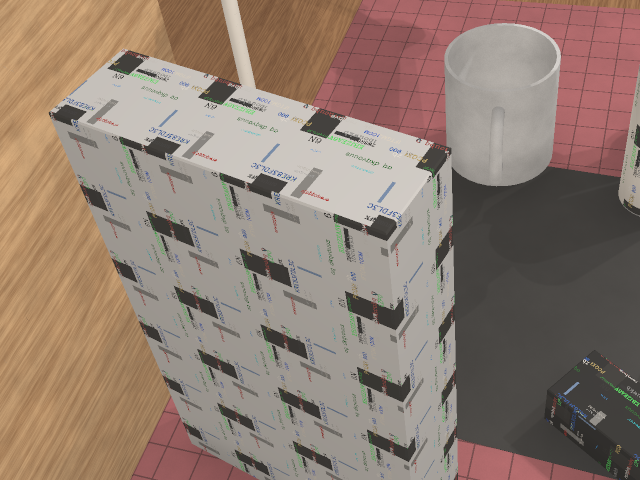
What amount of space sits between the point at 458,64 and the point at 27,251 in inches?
18.78

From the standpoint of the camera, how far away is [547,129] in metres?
0.741

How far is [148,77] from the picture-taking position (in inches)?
16.74

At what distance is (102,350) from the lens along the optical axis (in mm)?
1106

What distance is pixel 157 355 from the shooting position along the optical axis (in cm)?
55.2

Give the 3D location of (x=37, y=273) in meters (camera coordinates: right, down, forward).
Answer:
(-0.297, 0.035, 0.953)

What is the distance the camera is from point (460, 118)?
2.415ft

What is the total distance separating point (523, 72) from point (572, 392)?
1.026 feet

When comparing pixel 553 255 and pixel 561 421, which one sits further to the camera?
pixel 553 255

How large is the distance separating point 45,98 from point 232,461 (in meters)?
0.482

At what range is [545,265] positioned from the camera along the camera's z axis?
70.3 cm

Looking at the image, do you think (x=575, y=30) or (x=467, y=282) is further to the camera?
(x=575, y=30)

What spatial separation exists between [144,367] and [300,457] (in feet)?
2.356

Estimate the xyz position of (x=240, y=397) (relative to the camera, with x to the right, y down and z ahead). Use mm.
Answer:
(-46, 91, 526)

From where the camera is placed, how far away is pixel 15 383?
944mm

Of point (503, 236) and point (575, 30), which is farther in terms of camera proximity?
point (575, 30)

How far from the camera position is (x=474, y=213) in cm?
74.9

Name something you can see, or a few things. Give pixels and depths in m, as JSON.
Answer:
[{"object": "box", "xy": [277, 269], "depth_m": 0.401}]
